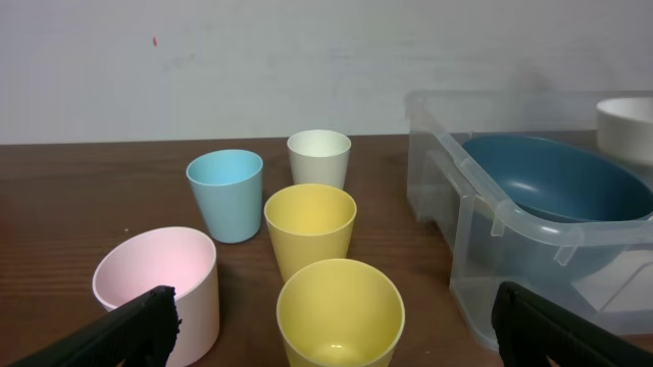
Horizontally in the photo, is the path from the yellow cup near (309, 210) to the pink cup near (166, 256) to the right or to the left?
Left
Is the straight-line separation between the blue cup near (222, 172) and the gripper's fingertips more than 70 centimeters?
No
In this photo, would you say the blue cup near (222, 172) is down or up from the pink cup near (166, 256)?
Up
